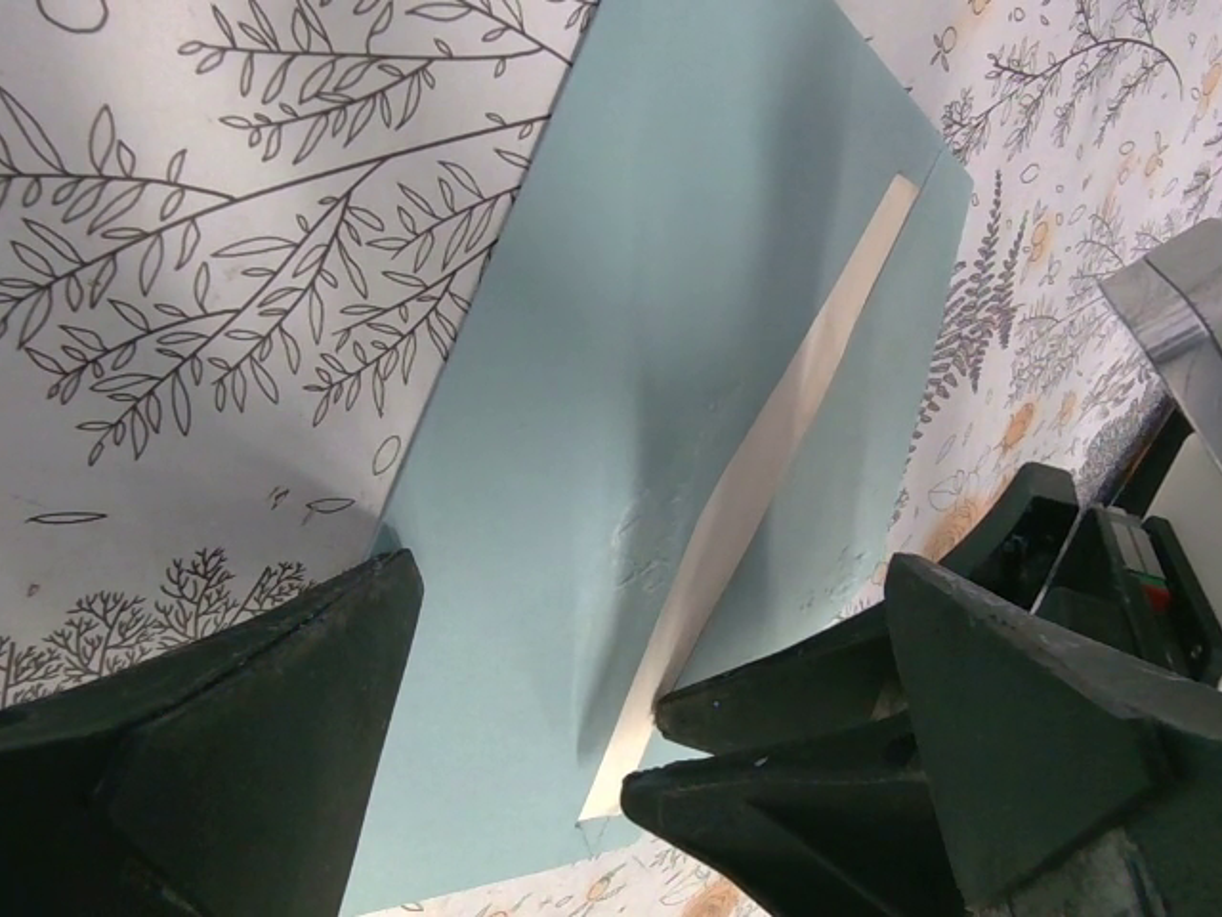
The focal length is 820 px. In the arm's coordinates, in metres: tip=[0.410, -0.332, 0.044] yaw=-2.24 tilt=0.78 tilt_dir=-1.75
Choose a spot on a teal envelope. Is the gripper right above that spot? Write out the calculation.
Teal envelope: pixel (736, 132)
Where the gripper would land: (543, 500)
Gap right in the image ≈ 0.050 m
Gap up in the image ≈ 0.066 m
Image right, in the arm's axes = (cos(yaw), sin(yaw)) = (cos(-2.24), sin(-2.24)) = (-0.620, -0.784)
Image up, in the arm's axes = (-sin(yaw), cos(yaw)) = (0.784, -0.620)
Move = gap right × image right + gap up × image up = 0.050 × (-0.620, -0.784) + 0.066 × (0.784, -0.620) = (0.021, -0.080) m
New position = tip + move = (0.410, -0.332) + (0.021, -0.080) = (0.431, -0.412) m
Distance to move = √(0.021² + (-0.080)²) = 0.083 m
Lined up (within 0.02 m)? 0.083 ≥ 0.02, so no
